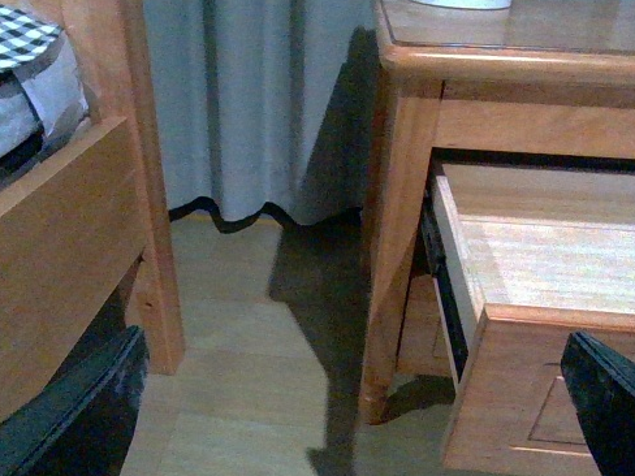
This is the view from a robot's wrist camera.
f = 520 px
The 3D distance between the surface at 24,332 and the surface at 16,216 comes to 9cm.
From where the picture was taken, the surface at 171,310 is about 66cm away.
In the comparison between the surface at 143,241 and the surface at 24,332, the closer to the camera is the surface at 24,332.
